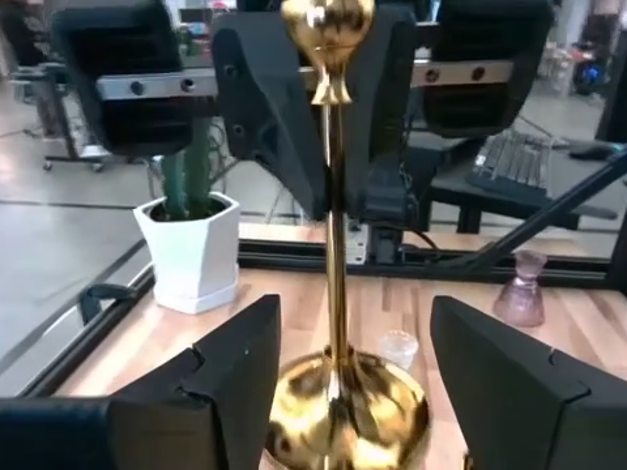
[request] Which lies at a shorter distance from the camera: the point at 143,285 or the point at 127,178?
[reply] point at 143,285
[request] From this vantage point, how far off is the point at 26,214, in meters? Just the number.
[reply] 3.07
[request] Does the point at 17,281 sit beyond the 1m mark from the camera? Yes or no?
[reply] yes
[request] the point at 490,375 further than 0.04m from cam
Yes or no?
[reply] yes
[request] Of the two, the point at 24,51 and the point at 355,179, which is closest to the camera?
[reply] point at 355,179
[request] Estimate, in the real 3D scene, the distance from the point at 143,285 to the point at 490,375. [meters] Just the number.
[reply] 0.64
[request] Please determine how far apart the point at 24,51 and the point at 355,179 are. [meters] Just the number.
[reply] 4.95
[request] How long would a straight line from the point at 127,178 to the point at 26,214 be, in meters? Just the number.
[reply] 0.90
